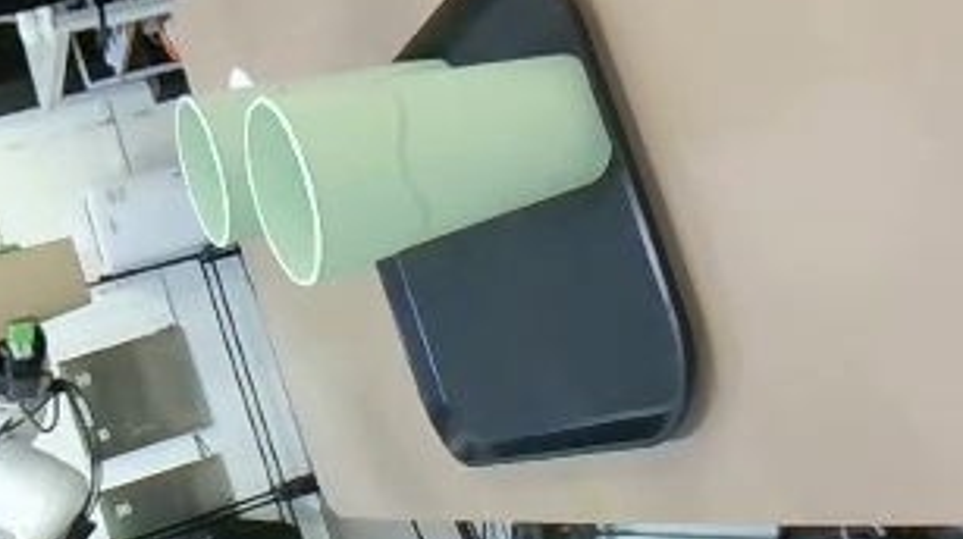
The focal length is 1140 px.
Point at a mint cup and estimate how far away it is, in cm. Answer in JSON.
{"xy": [362, 167], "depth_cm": 46.9}
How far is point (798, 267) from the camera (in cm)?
43.7
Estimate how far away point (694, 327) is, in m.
0.514
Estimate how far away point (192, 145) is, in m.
0.629
